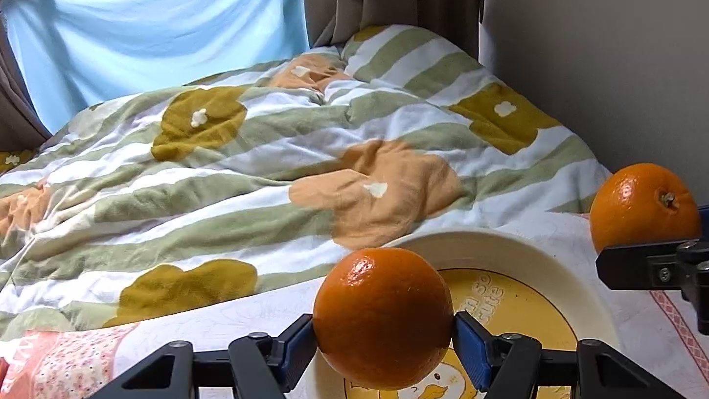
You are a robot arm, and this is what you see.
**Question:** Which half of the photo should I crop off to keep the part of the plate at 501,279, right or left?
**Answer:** Left

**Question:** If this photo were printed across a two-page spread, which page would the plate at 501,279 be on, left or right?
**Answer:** Right

